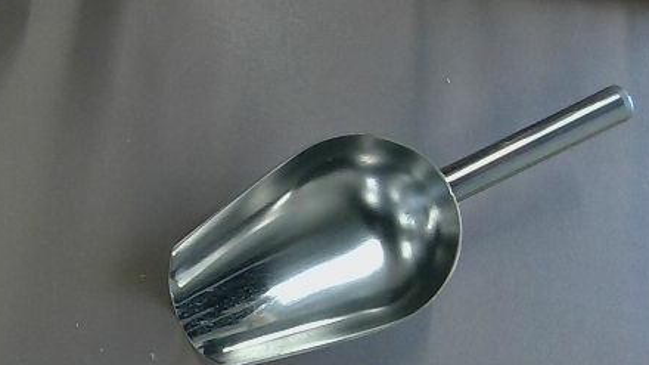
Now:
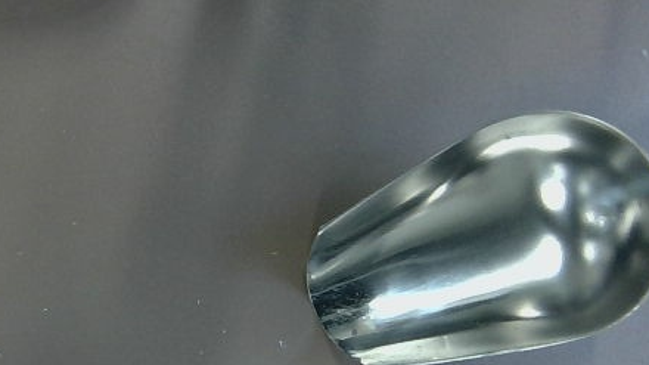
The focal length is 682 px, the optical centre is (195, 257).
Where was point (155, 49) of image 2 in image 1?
[29, 106]
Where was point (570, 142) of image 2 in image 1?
[378, 158]
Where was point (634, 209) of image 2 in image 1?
[435, 210]
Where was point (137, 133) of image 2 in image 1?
[17, 180]
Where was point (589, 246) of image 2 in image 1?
[405, 243]
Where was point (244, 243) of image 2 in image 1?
[115, 268]
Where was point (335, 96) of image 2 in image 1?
[188, 136]
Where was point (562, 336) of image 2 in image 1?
[390, 325]
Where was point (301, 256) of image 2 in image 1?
[166, 274]
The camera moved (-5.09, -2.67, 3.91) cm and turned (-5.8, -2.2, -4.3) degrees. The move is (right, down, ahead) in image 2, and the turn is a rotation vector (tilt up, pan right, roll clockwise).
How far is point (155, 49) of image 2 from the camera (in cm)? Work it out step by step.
Match in image 1: (29, 106)
Lens distortion: small
Without the rotation = (29, 106) rotated by (5.8, 2.2, 4.3) degrees = (67, 22)
Disparity in x = 67 - 155 = -88 px
Pixels from centre = 67 - 195 = -128 px
Depth = (focal length * move right - pixels from centre * move ahead) / disparity = (682 * (-5.09) - (-128) * 3.91) / (-88) = (-3471.38 - (-500.48)) / (-88) = -2970.9 / (-88) = 33.8 cm
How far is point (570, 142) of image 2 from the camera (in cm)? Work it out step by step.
Match in image 1: (378, 158)
Lens distortion: small
Without the rotation = (378, 158) rotated by (5.8, 2.2, 4.3) degrees = (420, 100)
Disparity in x = 420 - 570 = -150 px
Pixels from centre = 420 - 195 = 225 px
Depth = (focal length * move right - pixels from centre * move ahead) / disparity = (682 * (-5.09) - 225 * 3.91) / (-150) = (-3471.38 - 879.75) / (-150) = -4351.13 / (-150) = 29.0 cm
